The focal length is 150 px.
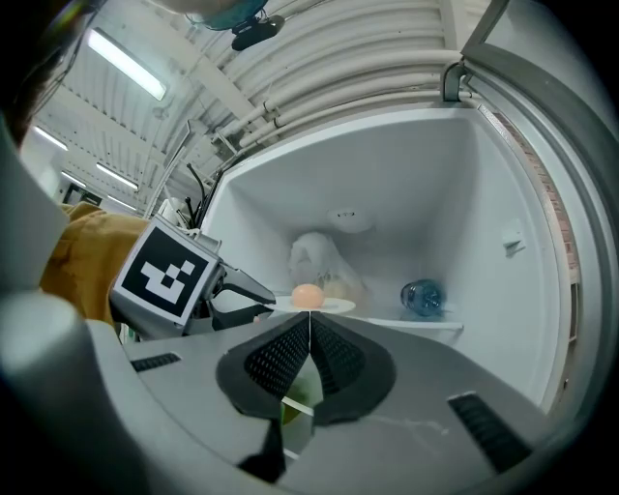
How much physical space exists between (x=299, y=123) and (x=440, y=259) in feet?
4.43

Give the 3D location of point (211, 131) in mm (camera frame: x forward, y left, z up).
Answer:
(1323, 1205, 1349)

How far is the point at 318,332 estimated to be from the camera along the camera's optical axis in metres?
0.09

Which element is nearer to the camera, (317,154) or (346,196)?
(317,154)

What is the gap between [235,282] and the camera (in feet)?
0.55

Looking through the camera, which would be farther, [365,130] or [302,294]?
[302,294]

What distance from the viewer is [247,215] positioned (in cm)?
32.8

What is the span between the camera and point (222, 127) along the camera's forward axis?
1309 millimetres

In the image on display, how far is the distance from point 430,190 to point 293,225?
34.0cm

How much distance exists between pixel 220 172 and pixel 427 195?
2.909ft

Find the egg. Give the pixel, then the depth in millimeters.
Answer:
(309,295), 226 millimeters

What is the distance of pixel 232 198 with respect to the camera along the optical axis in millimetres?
294

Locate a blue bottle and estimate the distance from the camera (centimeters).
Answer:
[423,297], 23.1 centimeters

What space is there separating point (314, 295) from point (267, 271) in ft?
0.65

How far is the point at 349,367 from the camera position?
62mm

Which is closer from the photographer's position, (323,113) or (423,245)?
(423,245)

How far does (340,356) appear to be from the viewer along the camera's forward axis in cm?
7.0

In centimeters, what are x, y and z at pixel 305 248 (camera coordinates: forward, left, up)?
(37.9, 1.3, -1.7)

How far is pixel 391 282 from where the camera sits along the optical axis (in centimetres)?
43.6
